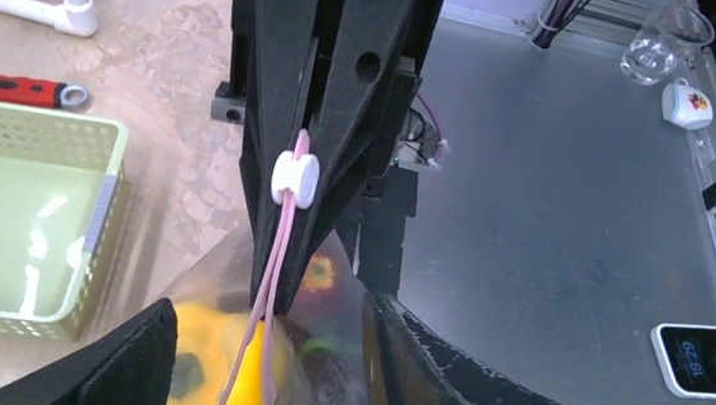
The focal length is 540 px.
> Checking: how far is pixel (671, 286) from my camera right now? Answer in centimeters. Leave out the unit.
66.8
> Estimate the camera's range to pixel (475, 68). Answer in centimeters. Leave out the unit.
79.7
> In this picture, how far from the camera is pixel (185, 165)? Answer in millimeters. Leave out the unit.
602
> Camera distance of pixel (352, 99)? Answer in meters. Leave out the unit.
0.167
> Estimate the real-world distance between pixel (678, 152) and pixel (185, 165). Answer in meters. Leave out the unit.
0.672
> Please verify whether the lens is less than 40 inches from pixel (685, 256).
Yes
